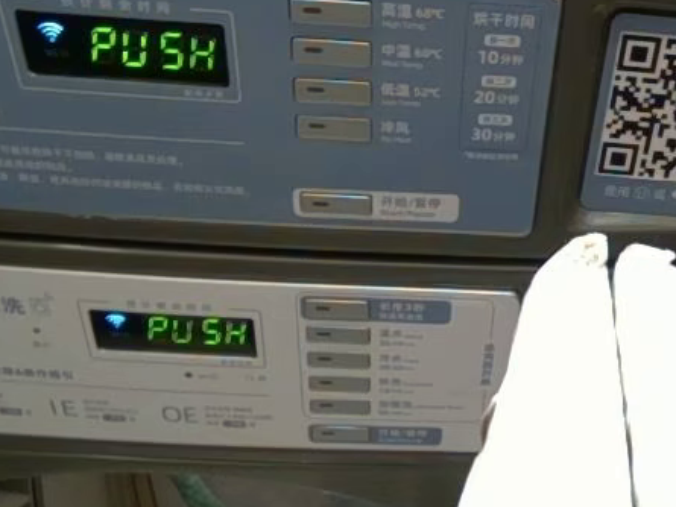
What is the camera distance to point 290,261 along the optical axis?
42.4cm

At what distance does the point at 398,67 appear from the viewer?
36.4 cm

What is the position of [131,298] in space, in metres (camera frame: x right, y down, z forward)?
(-0.084, 0.020, 0.444)

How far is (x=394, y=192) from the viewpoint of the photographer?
39.8 cm

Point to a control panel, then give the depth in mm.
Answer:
[123, 75], 378 mm

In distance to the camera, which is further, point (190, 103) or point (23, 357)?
point (23, 357)

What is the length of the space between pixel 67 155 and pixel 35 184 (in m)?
0.020

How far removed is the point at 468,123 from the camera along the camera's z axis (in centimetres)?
37.6

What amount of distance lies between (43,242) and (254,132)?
0.106m

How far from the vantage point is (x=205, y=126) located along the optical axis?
1.266ft

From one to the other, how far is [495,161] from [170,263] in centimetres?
14.0

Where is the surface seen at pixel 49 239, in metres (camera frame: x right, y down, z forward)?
(-0.113, -0.005, 0.432)

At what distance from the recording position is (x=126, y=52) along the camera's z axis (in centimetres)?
37.2

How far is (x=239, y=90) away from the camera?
0.376 meters

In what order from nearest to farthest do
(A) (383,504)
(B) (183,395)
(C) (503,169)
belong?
(C) (503,169)
(B) (183,395)
(A) (383,504)

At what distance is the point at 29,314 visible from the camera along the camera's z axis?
17.99 inches

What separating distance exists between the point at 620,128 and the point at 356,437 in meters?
0.201

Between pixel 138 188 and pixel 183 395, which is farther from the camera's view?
pixel 183 395
